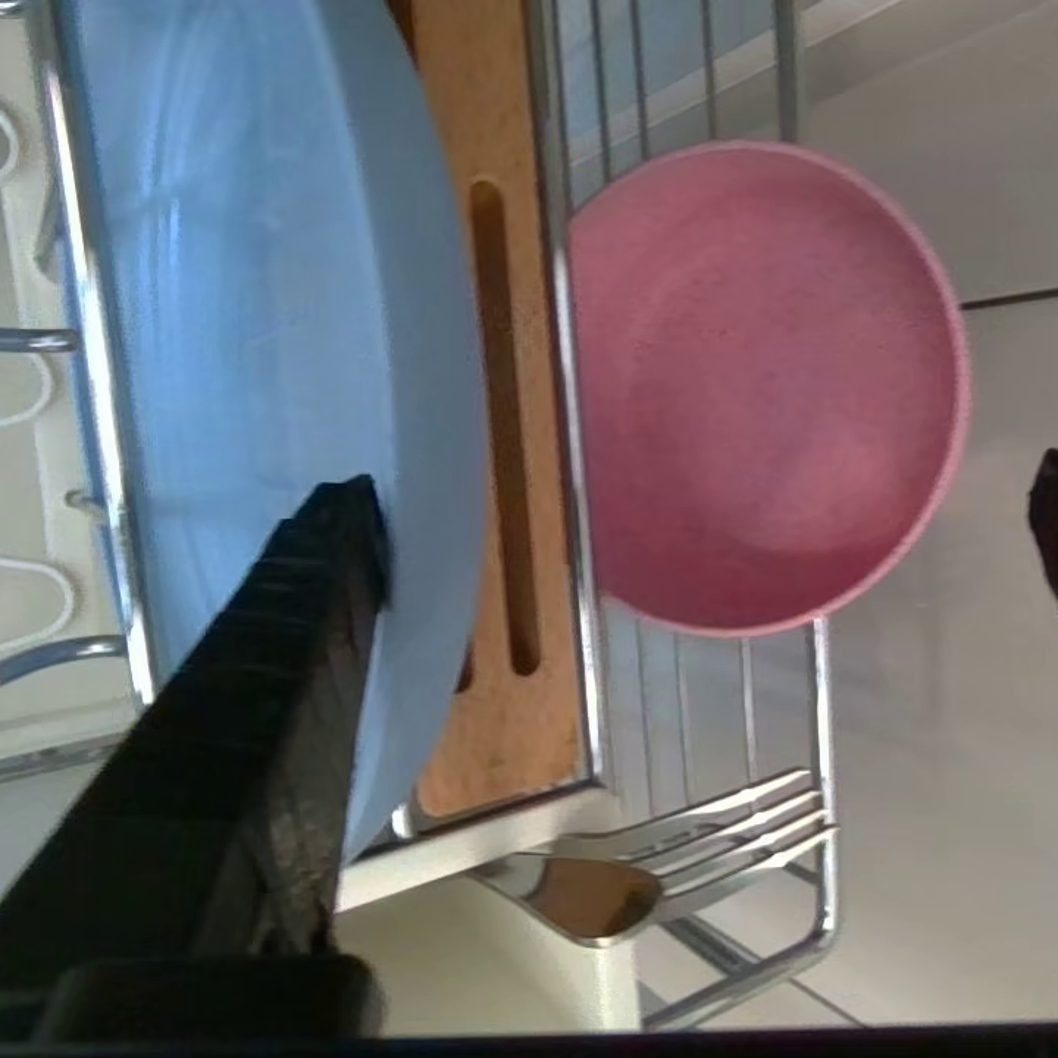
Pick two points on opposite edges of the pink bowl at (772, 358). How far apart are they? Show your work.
True span ≈ 12.6 cm
Edge pixels: (758, 143), (791, 625)
Span in the image = √((791 - 758)² + (625 - 143)²) = 483 px
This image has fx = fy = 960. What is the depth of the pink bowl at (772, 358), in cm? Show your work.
Distance = focal length · true span / span in the image = 960 · 12.6 / 483 = 25.0 cm
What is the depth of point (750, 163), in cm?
24.9
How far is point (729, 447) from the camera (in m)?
0.28
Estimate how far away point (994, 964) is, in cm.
37.4
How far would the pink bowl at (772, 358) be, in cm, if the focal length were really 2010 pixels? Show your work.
Distance = focal length · true span / span in the image = 2010 · 12.6 / 483 = 52.4 cm
